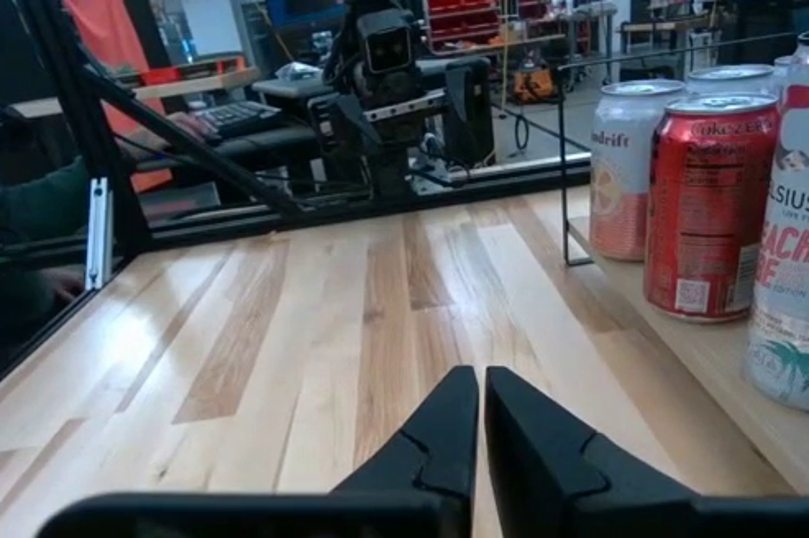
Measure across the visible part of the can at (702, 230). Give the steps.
Physical size ≈ 12.4 cm
Endpoints: (690, 318), (722, 94)
Apparent size = √((722 - 690)² + (318 - 94)²) = 226 px
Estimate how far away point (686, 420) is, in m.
0.311
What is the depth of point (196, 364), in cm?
44.3
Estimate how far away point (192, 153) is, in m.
0.731
